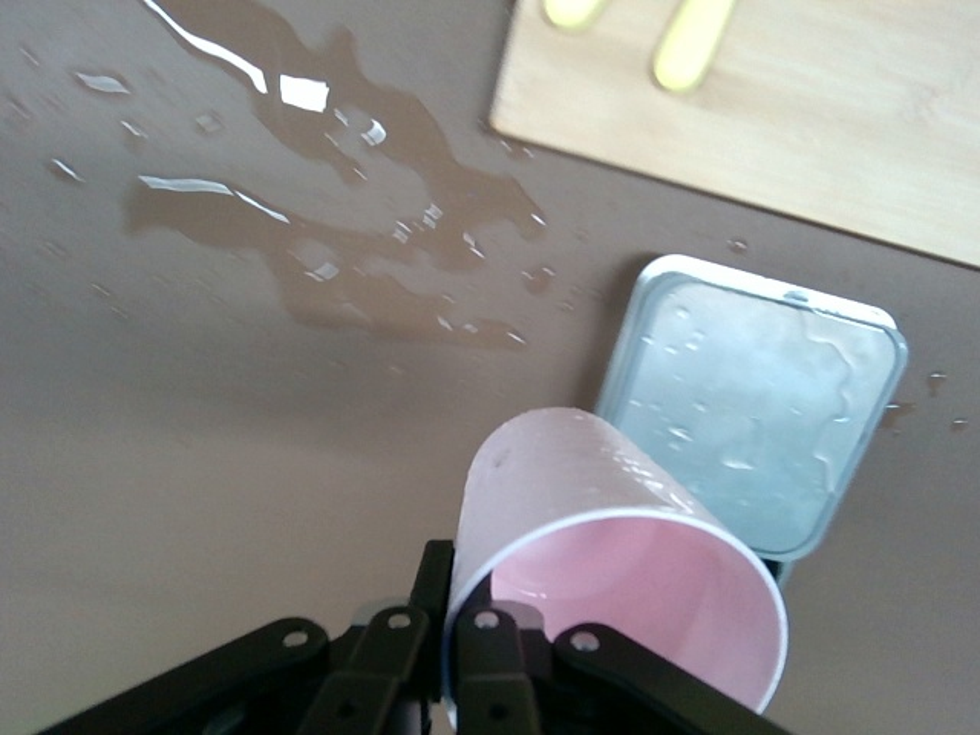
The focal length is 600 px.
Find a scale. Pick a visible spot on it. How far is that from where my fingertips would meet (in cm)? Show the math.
Where the fingertips would meet: pixel (457, 598), depth ≈ 16.4 cm
Scale: pixel (766, 414), depth ≈ 31.1 cm
Ahead = object depth - fingertip depth = 31.1 - 16.4 = 14.7 cm
Right of the fingertips ≈ 15.3 cm
Down from the fingertips ≈ -4.1 cm
Straight-line distance = √(ahead² + right² + down²) = √(14.7² + 15.3² + (-4.1)²) = 21.6 cm
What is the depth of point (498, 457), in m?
0.178
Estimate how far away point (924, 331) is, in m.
0.339
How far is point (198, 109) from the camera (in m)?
0.295
